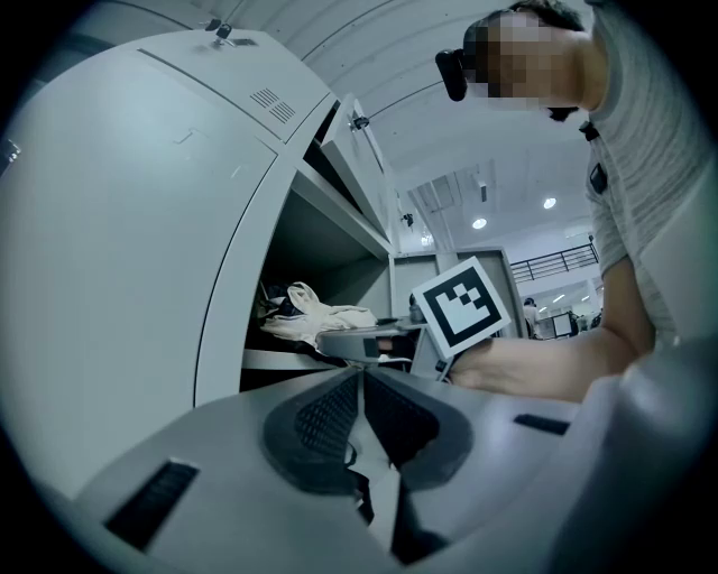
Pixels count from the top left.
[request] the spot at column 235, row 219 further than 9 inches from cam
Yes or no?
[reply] No.
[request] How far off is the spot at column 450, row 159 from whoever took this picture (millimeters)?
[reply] 1209 millimeters.
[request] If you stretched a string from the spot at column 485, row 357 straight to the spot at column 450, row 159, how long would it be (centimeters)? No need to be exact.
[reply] 178 centimeters.
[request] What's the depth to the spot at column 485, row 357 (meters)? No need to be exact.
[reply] 0.13 meters.
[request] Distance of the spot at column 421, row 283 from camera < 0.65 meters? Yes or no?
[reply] Yes.
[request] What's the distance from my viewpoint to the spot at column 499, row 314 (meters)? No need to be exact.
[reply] 0.12 meters.
